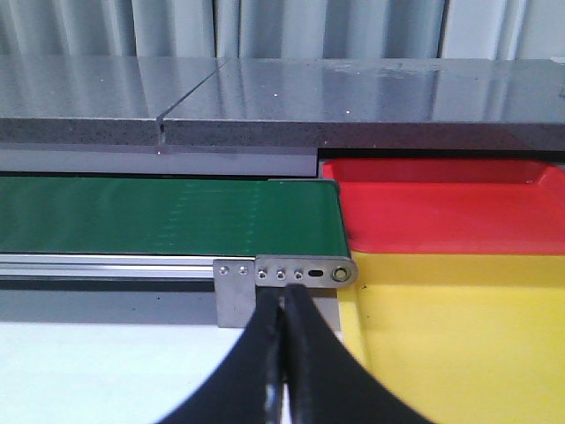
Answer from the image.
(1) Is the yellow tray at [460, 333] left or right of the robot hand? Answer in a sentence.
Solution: The yellow tray at [460, 333] lies to the gripper's right.
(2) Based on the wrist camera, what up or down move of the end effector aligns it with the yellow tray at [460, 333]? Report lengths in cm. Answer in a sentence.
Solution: The vertical component of the yellow tray at [460, 333]'s offset from the gripper axis, in the wrist image, is 15.6 centimetres down.
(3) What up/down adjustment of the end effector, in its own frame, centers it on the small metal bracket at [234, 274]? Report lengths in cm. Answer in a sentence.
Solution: The up/down offset of the small metal bracket at [234, 274] from the tool axis, in the tool frame, is 10.4 centimetres down.
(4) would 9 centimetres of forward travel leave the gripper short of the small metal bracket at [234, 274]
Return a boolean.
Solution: true
